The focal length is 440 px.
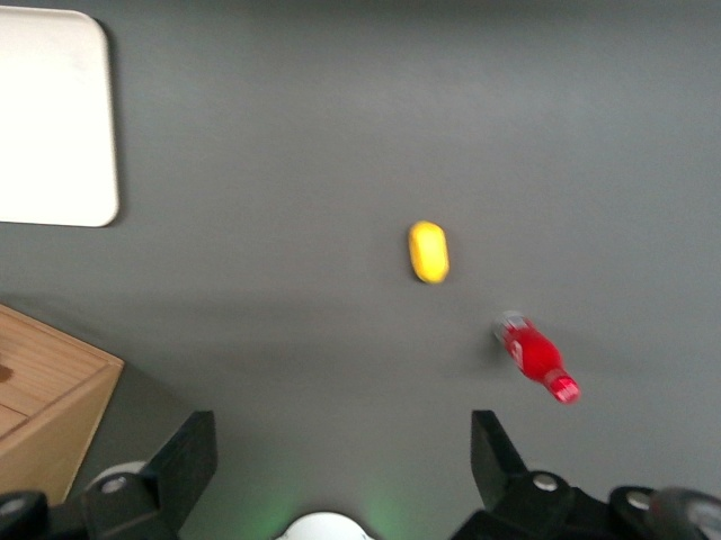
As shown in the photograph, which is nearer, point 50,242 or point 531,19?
point 531,19

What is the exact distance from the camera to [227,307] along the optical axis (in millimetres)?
624

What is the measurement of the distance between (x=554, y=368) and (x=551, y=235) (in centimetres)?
20.5

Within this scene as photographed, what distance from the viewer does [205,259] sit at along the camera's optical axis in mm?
608

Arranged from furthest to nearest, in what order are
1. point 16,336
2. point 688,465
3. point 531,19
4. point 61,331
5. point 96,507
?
point 688,465 > point 61,331 > point 16,336 > point 531,19 > point 96,507

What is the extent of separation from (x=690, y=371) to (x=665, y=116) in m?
0.379

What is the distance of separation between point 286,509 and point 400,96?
655mm

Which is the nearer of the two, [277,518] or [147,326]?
[147,326]

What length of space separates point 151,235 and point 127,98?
0.593 ft

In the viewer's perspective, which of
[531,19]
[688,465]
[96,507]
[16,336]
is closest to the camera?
[96,507]

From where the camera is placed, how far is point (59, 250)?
60.4 centimetres

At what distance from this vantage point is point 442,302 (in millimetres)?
622

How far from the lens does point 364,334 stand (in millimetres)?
633

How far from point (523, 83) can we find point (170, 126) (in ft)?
1.519

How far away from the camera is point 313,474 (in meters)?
0.687

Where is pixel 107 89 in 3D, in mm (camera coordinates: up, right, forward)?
(234, -333, 555)

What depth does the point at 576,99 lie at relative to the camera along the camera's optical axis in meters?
0.561

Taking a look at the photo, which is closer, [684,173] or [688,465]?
[684,173]

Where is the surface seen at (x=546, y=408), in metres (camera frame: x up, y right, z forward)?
(-0.213, 0.277, 0.662)

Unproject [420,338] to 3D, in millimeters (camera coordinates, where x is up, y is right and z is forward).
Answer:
(-99, 80, 635)

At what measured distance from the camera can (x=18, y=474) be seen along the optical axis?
1.588 ft

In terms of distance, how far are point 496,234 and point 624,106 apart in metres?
0.232

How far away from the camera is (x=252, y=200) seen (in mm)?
590
